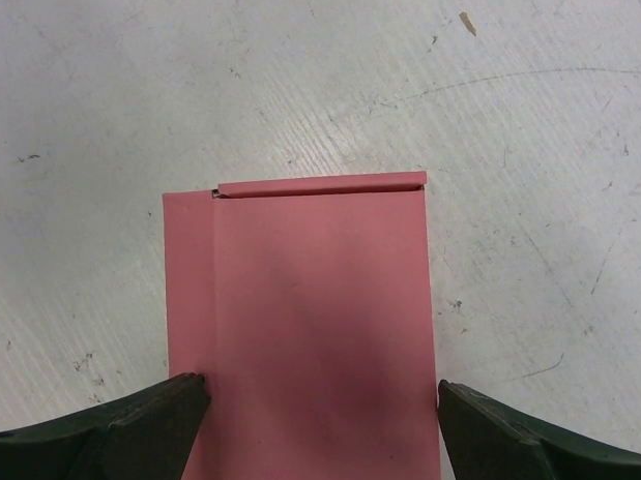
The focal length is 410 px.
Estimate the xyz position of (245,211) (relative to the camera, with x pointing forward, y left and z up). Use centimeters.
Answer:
(14.4, 2.6, 1.0)

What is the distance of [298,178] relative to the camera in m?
0.17

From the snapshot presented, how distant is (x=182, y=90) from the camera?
17.8cm

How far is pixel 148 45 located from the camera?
18.0 cm

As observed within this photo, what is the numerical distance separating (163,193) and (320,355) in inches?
3.45

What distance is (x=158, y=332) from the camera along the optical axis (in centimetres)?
17.1

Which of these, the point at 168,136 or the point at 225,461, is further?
the point at 168,136

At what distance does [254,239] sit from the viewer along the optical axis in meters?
0.14

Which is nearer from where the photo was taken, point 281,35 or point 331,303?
point 331,303

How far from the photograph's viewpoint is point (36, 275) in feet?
0.57

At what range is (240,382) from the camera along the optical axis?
0.14 meters

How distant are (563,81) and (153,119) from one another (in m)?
0.18

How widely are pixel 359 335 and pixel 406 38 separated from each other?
13.0cm

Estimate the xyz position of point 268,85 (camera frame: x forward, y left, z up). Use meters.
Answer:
(0.177, 0.023, 0.068)

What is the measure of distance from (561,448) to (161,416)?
9.0cm

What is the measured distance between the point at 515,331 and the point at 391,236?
0.08 m

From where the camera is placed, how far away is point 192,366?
5.79 inches

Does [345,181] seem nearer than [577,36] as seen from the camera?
Yes

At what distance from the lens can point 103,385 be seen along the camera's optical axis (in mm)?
170

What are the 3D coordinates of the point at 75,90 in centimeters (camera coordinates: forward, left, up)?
(17.9, 10.9, 6.7)

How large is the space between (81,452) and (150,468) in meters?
0.03
